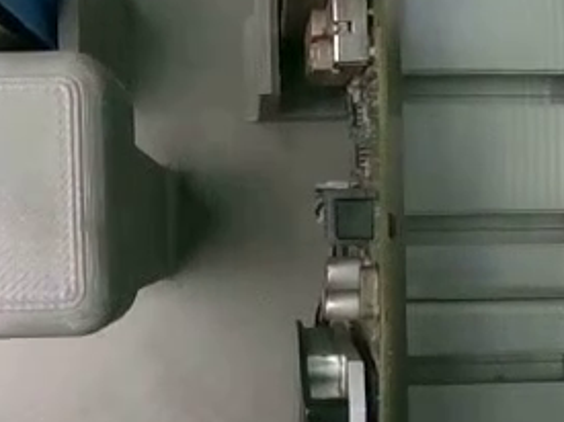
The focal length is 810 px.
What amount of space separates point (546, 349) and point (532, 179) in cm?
4.9

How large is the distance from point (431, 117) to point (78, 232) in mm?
162

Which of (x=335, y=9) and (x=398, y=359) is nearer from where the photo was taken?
(x=335, y=9)

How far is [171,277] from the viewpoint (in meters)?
0.221

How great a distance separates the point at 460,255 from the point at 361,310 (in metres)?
0.089

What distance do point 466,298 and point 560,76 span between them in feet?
0.223

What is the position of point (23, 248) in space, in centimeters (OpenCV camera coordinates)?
(-2.5, 0.4, 7.9)

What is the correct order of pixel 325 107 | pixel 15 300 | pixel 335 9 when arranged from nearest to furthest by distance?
pixel 15 300 < pixel 335 9 < pixel 325 107

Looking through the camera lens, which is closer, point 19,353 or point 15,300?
point 15,300

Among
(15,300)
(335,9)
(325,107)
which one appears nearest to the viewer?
(15,300)

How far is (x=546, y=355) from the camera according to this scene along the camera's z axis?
0.226m

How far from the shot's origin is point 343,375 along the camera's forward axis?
0.147 metres

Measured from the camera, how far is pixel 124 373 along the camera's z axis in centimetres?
22.1

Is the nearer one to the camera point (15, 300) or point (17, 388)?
point (15, 300)

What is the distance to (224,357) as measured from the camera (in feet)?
0.727

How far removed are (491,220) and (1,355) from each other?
14.1 centimetres

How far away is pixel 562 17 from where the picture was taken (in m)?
0.228

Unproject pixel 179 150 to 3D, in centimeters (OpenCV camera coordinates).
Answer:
(-2.8, -1.6, 22.3)

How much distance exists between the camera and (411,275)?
0.744 feet

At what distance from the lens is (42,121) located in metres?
0.080

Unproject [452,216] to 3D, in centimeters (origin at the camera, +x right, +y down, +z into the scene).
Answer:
(4.8, 0.2, 22.7)

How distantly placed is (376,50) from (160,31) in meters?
0.098

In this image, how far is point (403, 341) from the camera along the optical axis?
0.725 feet
